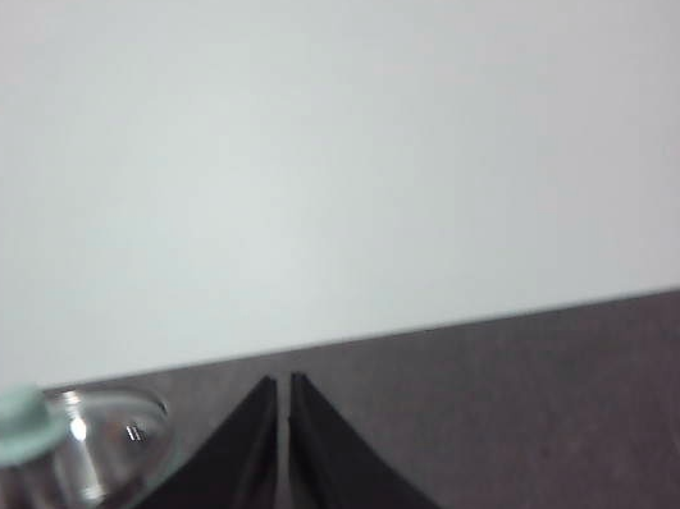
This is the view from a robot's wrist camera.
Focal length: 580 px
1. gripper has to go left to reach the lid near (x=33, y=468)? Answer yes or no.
Yes
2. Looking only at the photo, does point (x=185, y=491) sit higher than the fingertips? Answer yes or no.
No
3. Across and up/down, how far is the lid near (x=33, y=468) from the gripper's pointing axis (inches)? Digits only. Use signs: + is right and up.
[-5.7, -6.5]
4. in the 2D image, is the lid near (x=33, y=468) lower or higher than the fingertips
Lower
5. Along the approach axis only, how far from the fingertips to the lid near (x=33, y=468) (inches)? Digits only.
6.6
